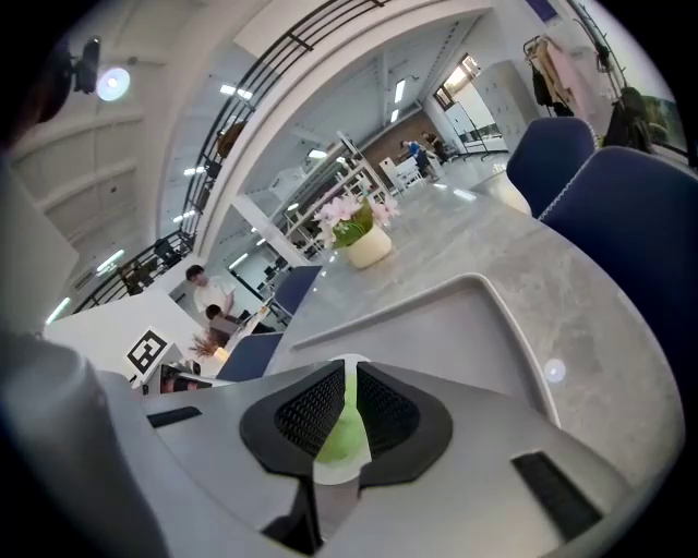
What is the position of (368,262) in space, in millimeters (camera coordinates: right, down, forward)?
(48, -57, 444)

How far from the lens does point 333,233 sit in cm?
39.0

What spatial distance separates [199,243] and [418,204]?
16.322 feet

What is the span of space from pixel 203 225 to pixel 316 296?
418.8 cm

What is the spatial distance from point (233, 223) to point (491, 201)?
4856 millimetres

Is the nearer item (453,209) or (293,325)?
(453,209)

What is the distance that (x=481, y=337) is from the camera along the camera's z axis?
128 millimetres

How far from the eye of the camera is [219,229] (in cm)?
304.3

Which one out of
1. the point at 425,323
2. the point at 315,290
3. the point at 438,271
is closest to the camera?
the point at 425,323

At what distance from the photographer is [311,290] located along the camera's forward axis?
26.62 inches

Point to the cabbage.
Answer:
(343, 438)

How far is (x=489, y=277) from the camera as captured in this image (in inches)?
7.03

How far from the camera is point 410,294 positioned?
264 millimetres

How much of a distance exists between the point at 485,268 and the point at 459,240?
10.0 cm

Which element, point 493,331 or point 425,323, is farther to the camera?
point 425,323

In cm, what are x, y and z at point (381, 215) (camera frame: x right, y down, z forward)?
(8.6, -18.9, 43.5)

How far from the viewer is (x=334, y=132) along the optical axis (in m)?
3.372

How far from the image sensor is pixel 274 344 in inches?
23.23
